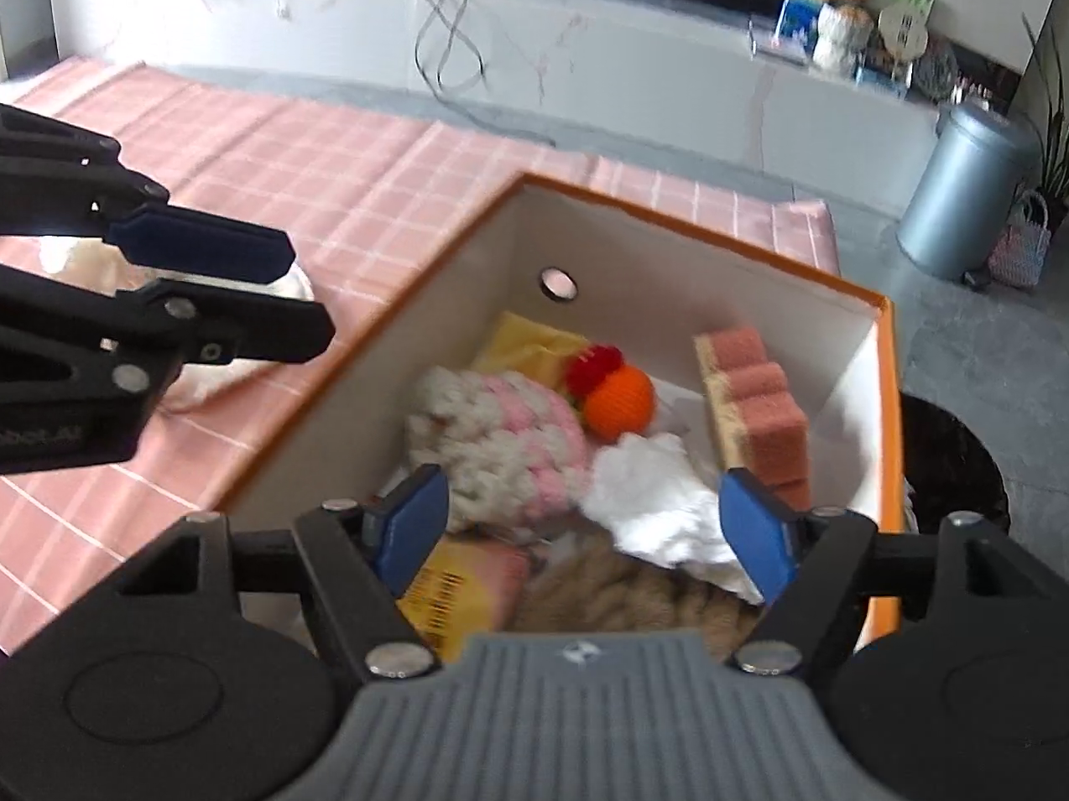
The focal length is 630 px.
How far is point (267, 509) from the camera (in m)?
0.191
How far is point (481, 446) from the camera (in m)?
0.270
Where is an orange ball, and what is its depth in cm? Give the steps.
Pixel: (621, 406)
Edges: (596, 434), (649, 378)
Size in the image = sqrt((649 - 596)^2 + (434 - 378)^2) = 77 px
Real size: about 4.1 cm
Distance = focal length * real size / size in the image = 630 * 4.1 / 77 = 33.5 cm
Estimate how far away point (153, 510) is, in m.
0.264
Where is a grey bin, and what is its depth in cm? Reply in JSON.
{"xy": [956, 212], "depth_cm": 127.2}
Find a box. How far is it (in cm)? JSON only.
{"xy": [659, 281], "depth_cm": 34.7}
